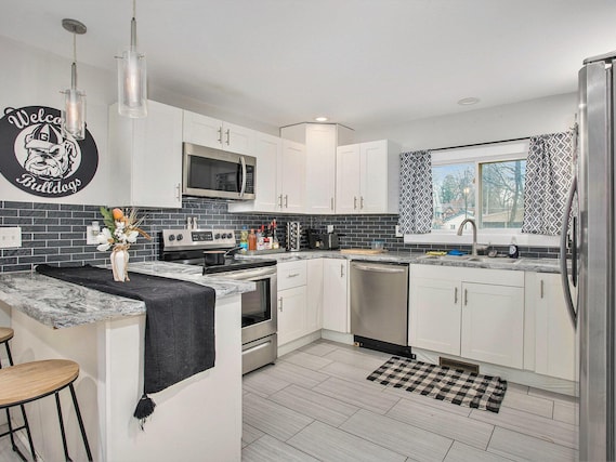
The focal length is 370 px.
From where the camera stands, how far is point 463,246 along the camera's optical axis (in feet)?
12.1

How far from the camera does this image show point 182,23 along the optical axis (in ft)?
6.92

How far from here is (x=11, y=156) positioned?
90.8 inches

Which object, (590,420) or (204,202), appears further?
(204,202)

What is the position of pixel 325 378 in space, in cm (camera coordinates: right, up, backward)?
(14, -118, -293)

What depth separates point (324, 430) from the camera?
2198 mm

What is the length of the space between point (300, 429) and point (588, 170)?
1977 mm

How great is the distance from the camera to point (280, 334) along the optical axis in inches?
131

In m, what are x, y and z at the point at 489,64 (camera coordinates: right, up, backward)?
(1.30, 1.20, -2.61)

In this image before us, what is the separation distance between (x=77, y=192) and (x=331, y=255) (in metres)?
2.26

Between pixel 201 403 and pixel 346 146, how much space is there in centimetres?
307

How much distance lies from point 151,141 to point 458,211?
2974 mm

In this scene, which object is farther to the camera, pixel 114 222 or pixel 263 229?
pixel 263 229

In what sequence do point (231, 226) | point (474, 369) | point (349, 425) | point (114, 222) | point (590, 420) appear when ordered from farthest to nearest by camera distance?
point (231, 226)
point (474, 369)
point (349, 425)
point (114, 222)
point (590, 420)

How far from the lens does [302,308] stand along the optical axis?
3.58 meters

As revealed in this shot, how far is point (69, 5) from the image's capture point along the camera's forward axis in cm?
194

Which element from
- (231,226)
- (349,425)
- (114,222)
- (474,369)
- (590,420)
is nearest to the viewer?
(590,420)

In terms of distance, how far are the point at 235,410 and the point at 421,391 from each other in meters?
1.54

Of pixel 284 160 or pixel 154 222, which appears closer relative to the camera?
pixel 154 222

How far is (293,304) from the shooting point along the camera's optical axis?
348cm

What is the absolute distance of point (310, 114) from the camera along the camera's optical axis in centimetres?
381

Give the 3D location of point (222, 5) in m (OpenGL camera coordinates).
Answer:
(-0.45, 1.20, -1.95)

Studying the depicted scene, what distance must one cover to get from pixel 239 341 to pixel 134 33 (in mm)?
1438
